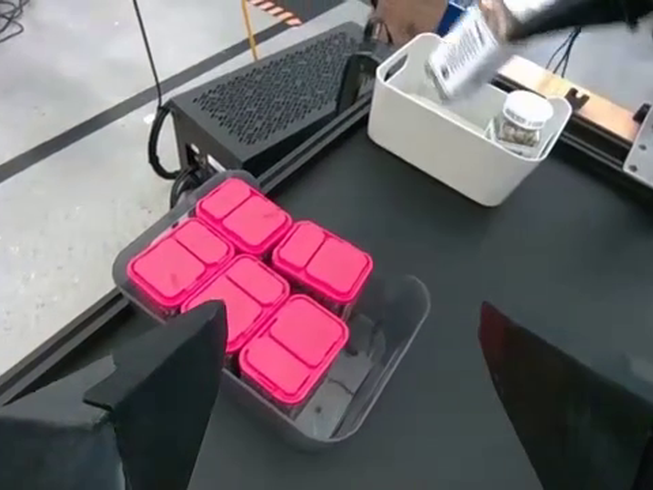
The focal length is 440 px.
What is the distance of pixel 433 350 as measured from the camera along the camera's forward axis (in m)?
0.385

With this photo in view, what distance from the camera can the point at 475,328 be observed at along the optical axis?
1.328ft

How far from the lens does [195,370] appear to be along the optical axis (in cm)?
8.5

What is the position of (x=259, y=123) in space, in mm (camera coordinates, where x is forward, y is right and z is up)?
(930, -143, 257)

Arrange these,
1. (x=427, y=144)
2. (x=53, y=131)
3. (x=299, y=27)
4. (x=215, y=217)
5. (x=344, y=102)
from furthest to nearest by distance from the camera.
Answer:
(x=299, y=27) > (x=53, y=131) > (x=344, y=102) > (x=427, y=144) > (x=215, y=217)

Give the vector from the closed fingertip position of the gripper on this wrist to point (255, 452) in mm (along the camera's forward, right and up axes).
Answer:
(205, -58, -130)

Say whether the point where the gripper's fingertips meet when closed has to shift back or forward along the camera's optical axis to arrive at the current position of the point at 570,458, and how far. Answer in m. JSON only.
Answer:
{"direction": "back", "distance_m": 0.034}

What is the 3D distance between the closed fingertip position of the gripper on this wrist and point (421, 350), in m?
0.293

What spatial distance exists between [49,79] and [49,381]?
6.146 feet

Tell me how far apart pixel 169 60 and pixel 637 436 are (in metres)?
2.209

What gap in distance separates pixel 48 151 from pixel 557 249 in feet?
5.432

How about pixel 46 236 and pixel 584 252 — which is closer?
pixel 584 252

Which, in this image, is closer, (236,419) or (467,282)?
(236,419)

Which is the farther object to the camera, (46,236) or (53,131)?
(53,131)

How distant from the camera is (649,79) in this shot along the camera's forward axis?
2544 mm

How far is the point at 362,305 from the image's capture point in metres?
0.385

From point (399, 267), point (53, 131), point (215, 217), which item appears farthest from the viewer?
point (53, 131)

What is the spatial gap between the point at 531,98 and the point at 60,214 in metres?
1.418

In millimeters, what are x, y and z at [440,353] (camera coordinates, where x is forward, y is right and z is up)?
(385, 98, -94)

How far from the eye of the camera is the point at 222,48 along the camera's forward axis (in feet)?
6.810

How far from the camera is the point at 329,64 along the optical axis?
1.091 meters

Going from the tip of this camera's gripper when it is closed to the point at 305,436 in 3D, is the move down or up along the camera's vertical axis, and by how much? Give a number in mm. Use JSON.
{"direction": "down", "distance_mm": 89}

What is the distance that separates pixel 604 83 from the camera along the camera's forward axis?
96.02 inches

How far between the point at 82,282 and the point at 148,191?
0.389 metres

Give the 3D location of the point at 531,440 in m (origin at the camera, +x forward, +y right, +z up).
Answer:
(0.086, 0.040, -0.038)

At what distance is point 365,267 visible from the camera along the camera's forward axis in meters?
0.319

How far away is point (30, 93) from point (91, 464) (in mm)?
2080
